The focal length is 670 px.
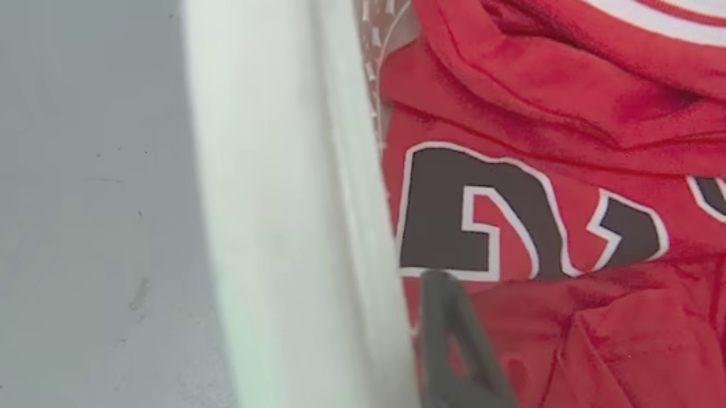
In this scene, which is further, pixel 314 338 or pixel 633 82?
pixel 633 82

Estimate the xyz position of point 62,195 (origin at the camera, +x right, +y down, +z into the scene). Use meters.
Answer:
(-0.100, -0.003, 0.232)

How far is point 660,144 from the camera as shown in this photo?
0.195 meters

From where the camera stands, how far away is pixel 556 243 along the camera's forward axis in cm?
18.4

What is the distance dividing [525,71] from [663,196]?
0.187ft

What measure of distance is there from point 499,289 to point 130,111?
13.8 cm

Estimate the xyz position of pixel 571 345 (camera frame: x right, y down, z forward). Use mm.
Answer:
(58, 39, 182)

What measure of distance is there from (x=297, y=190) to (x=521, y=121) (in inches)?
6.05

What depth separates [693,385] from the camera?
0.560 ft

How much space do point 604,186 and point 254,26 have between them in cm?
16.0

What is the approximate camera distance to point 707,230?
0.192 m

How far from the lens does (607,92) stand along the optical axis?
0.190 metres

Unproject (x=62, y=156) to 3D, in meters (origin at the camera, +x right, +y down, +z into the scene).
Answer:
(-0.100, -0.016, 0.234)

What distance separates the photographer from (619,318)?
182mm

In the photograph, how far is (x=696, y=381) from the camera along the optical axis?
0.562 feet

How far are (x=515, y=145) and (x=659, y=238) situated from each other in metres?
0.050

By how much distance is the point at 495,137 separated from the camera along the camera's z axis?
20.3cm

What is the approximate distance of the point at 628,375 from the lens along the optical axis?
176 millimetres

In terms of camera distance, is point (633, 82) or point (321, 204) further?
point (633, 82)

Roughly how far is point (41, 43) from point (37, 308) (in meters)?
0.090
